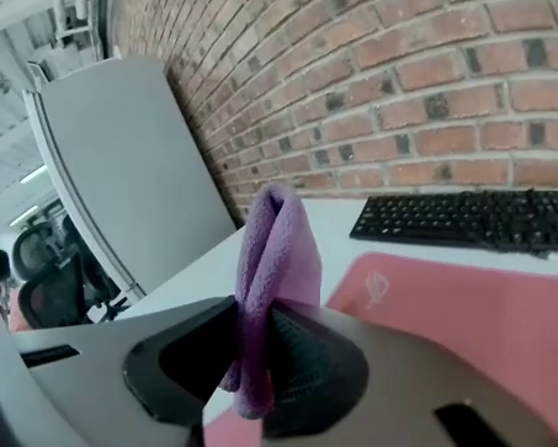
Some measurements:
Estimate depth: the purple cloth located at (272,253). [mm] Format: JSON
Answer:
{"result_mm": 100}
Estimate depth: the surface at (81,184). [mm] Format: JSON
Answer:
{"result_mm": 399}
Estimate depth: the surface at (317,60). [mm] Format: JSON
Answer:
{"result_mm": 298}
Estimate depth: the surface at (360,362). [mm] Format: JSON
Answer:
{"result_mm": 52}
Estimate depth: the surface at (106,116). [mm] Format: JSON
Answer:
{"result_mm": 414}
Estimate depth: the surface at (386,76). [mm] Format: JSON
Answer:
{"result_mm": 251}
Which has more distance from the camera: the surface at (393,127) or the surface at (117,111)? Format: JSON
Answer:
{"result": "surface at (117,111)"}
